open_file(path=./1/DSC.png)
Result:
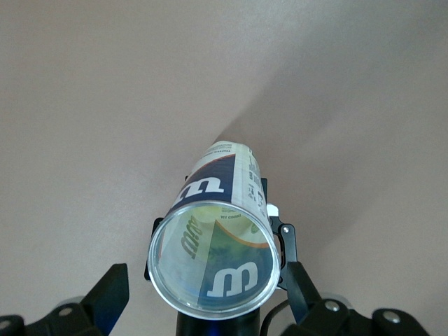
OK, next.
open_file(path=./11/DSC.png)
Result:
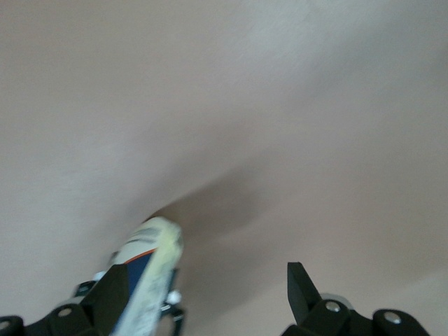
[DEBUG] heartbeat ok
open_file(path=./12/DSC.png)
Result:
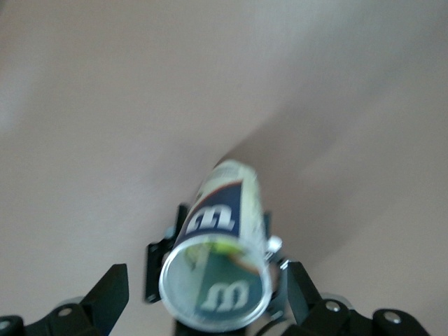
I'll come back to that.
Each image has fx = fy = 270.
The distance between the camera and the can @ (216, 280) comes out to 19.5 centimeters.
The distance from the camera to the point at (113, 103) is 35.3 centimeters.
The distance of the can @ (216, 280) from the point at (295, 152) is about 21.4 centimeters.
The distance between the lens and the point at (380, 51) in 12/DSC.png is 31.5 centimeters.
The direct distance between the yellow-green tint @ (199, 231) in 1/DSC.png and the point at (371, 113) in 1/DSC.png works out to 26.1 centimeters.
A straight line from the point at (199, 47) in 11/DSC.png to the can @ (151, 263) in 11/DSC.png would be 26.0 centimeters long.
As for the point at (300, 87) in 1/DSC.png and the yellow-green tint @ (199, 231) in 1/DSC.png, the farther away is the point at (300, 87) in 1/DSC.png.
